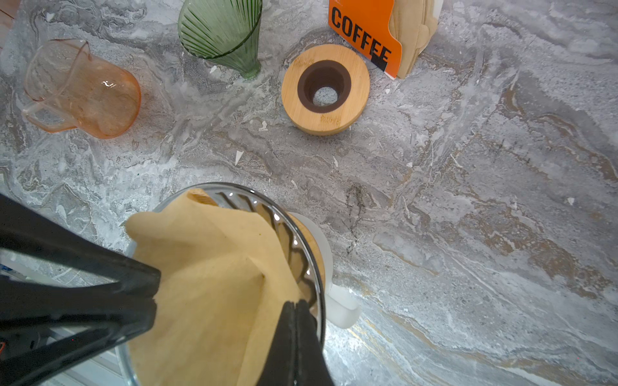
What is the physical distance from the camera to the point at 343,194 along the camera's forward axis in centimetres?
24.8

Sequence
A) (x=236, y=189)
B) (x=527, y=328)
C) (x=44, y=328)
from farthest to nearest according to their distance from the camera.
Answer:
(x=527, y=328), (x=236, y=189), (x=44, y=328)

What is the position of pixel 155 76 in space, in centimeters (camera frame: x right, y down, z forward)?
(-21.3, -16.3, 33.2)

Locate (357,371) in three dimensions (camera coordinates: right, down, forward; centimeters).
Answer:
(6.4, 17.3, 21.9)

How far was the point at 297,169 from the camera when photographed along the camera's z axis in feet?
0.864

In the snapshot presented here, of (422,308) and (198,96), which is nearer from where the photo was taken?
(422,308)

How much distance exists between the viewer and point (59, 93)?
0.844ft

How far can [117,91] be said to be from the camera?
0.308 meters

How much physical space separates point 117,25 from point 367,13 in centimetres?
41.3

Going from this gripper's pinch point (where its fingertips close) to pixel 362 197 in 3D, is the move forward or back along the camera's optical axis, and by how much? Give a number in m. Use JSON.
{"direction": "forward", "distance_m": 0.148}

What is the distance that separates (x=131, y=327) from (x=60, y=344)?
22 millimetres

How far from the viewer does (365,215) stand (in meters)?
0.240

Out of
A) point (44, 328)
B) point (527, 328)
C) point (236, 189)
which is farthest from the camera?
point (527, 328)

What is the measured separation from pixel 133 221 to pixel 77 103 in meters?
0.281

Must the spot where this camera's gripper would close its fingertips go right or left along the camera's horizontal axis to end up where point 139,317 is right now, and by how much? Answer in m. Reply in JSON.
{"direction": "left", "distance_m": 0.064}

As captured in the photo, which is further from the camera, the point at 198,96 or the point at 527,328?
the point at 198,96

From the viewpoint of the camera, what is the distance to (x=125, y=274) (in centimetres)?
10.4

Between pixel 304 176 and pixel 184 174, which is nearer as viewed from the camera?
pixel 304 176

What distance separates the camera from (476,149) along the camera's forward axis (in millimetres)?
226

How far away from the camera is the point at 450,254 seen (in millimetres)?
218

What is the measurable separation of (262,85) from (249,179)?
120 millimetres

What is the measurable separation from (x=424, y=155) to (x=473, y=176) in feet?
0.164

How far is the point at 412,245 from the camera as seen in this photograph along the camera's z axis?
22.6 cm

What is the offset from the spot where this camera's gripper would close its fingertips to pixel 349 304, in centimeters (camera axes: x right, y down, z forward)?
(6.0, 6.5, 13.6)

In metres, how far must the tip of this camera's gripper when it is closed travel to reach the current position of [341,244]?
0.156

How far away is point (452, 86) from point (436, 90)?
1.7 centimetres

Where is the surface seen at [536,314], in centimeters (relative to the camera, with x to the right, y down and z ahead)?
(22.1, 10.7, 19.7)
